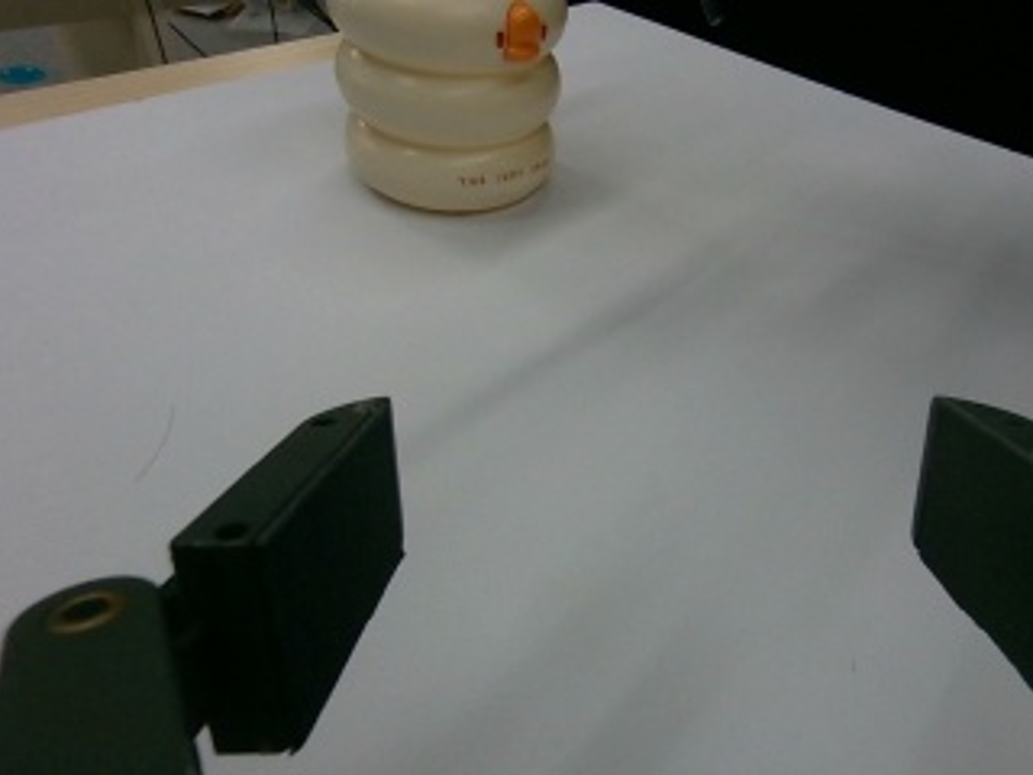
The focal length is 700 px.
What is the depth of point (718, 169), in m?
0.41
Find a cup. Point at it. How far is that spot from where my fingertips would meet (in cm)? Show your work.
Where the fingertips would meet: pixel (663, 434), depth ~ 11.4 cm
Cup: pixel (453, 98), depth ~ 29.2 cm
Ahead = object depth - fingertip depth = 29.2 - 11.4 = 17.8 cm
Right of the fingertips ~ -7.2 cm
Down from the fingertips ~ -12.8 cm
Distance = sqrt(ahead**2 + right**2 + down**2) = sqrt(17.8**2 + (-7.2)**2 + (-12.8)**2) = 23.1 cm
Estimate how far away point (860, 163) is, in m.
0.44
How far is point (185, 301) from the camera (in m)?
0.27
